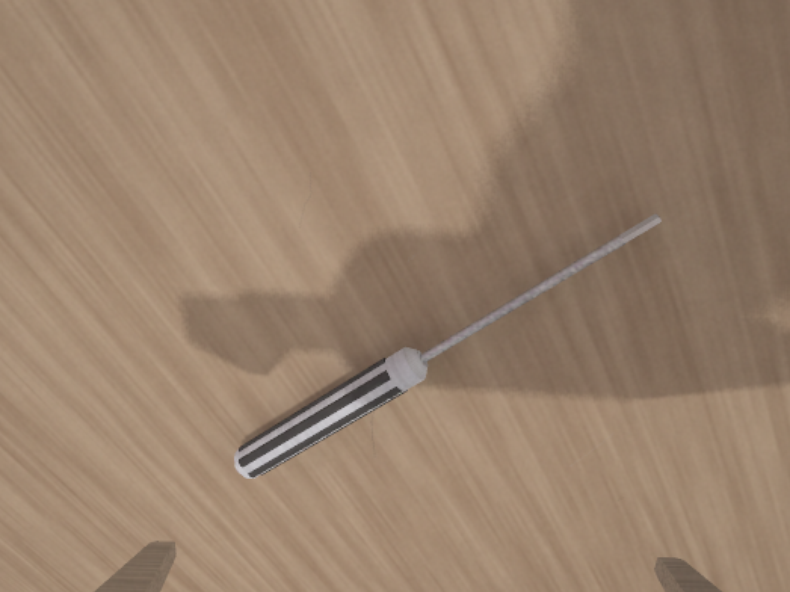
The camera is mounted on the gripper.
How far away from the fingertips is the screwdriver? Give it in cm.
Approximately 5.5 centimetres.
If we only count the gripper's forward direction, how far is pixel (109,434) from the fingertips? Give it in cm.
Approximately 7.4 centimetres.
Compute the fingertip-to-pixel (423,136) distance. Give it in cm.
Approximately 10.2 centimetres.
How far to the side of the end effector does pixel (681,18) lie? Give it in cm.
Right by 6.0 centimetres.
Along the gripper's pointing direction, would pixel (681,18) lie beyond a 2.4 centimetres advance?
Yes.
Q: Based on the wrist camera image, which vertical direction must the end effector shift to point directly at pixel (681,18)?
Up.
